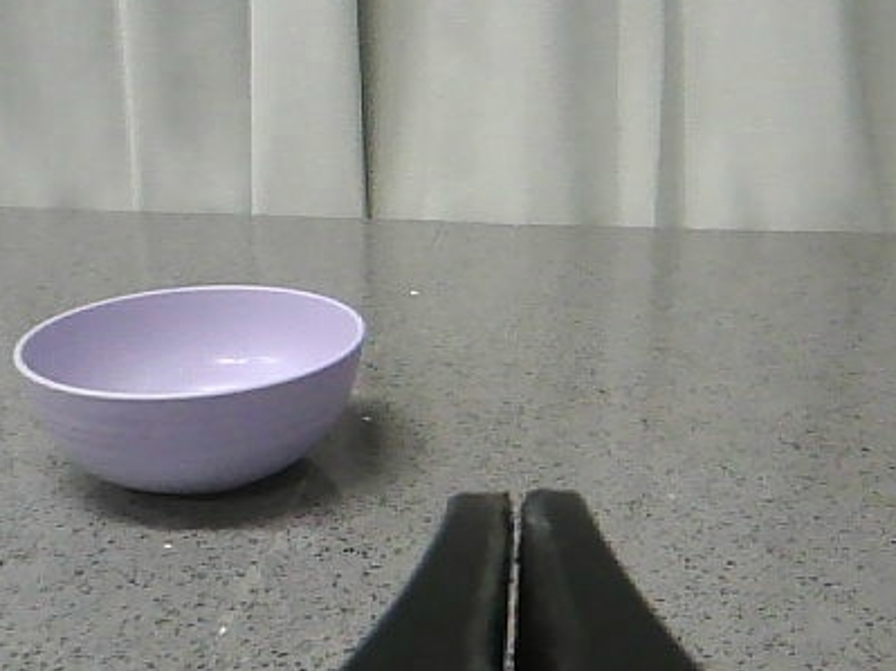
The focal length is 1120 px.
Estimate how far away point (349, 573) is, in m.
0.388
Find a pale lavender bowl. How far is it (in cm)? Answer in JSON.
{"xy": [158, 398], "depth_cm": 38.6}
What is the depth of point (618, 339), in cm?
63.3
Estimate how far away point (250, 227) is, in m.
0.871
